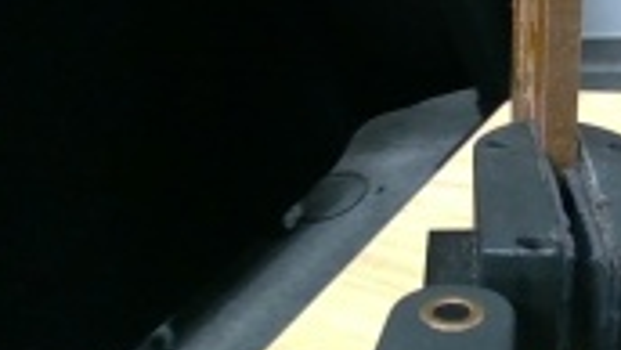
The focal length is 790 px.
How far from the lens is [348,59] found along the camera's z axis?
174.8 cm

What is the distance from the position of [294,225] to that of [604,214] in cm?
188.1

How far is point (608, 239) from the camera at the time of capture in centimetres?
7.6

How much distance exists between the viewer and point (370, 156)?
2.062 metres

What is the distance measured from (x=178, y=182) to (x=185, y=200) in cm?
4.3

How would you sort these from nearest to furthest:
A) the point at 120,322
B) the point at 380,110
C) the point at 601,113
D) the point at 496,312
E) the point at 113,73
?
the point at 496,312, the point at 601,113, the point at 113,73, the point at 120,322, the point at 380,110

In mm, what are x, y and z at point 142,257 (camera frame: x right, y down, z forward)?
(-289, 148, 1519)

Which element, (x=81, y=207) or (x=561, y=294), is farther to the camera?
(x=81, y=207)

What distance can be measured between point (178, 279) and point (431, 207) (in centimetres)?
104.9

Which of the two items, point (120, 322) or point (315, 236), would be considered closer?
point (120, 322)

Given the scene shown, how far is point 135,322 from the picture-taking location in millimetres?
1537

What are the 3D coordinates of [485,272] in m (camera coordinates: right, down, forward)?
(0.018, 0.010, 0.078)

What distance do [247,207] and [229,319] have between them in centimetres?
26.5

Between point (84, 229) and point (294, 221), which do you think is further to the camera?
point (294, 221)

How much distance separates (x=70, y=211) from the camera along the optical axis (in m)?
1.400

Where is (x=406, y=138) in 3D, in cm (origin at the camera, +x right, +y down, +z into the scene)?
(25.5, -9.4, 205.4)

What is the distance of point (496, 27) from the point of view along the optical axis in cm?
165.0

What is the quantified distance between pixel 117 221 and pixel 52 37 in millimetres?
333

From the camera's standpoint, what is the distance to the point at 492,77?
1.705 meters

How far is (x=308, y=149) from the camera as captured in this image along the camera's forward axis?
174.1 centimetres

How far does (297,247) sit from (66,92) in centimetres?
68.9

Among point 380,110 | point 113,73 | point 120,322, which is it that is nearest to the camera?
point 113,73

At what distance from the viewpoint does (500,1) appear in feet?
5.332
